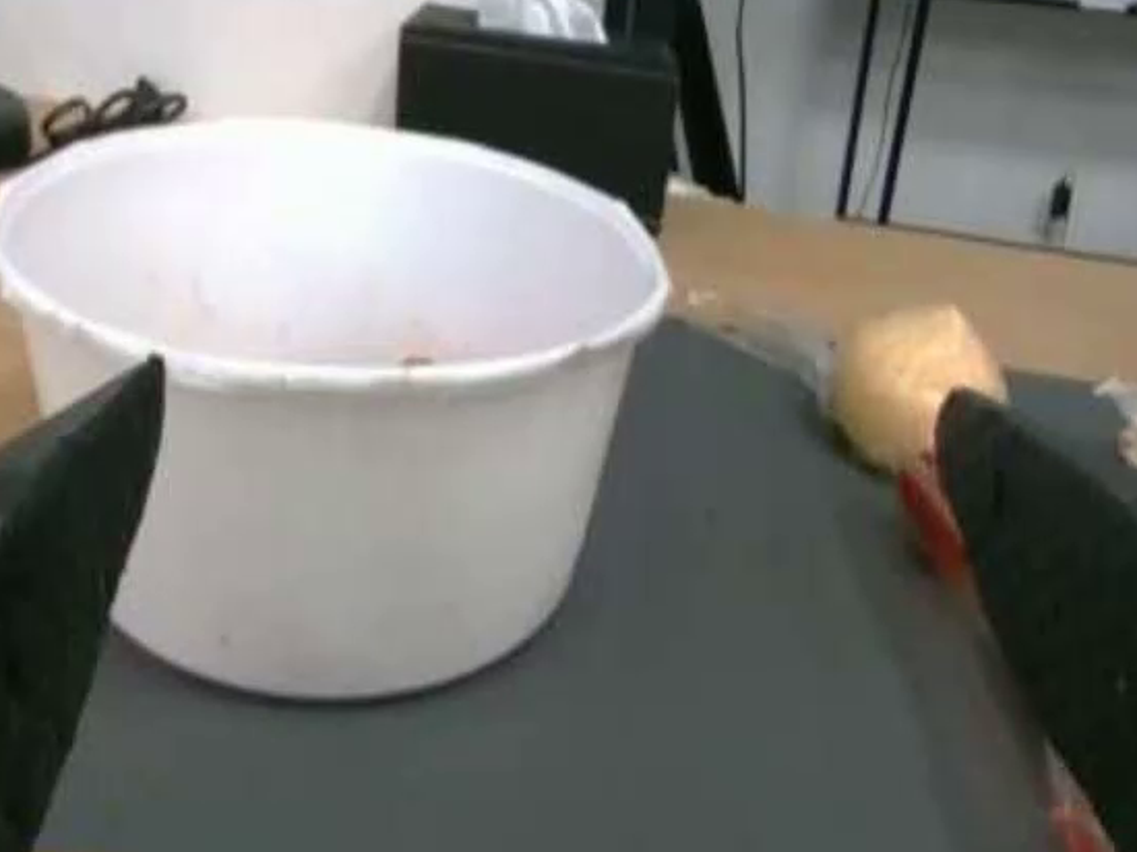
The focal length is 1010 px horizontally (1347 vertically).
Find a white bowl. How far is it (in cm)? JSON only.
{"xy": [397, 319], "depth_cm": 44.1}
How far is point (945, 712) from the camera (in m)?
0.336
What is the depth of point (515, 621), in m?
0.328
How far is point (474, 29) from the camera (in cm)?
71.6
